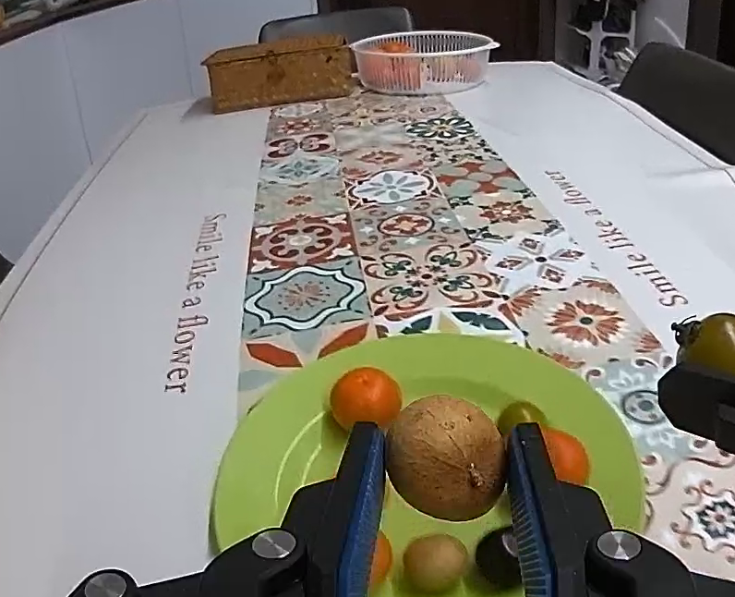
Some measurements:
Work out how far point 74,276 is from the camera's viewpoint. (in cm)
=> ~53 centimeters.
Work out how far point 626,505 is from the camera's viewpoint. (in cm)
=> ~24 centimeters.
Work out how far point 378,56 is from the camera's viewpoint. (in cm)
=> ~91 centimeters.
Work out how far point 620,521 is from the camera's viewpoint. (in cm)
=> ~23 centimeters.
